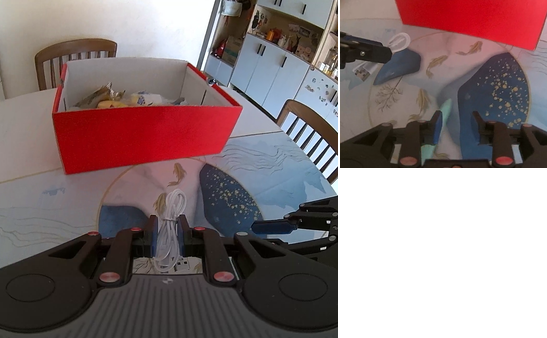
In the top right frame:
The mint-green stick at pixel (x=446, y=108) lies at a distance from the box at pixel (x=471, y=15) of about 15 cm.
Point (x=528, y=100) lies at a distance from point (x=451, y=49) of about 15 cm.
Point (x=418, y=68) lies at a distance from point (x=343, y=12) of about 44 cm.
Point (x=546, y=83) lies at a distance from point (x=447, y=76) of about 15 cm.
In camera coordinates, the box at pixel (x=471, y=15) has a depth of 24 cm.
From the viewpoint of this photo, the mint-green stick at pixel (x=446, y=108) is 21 cm away.
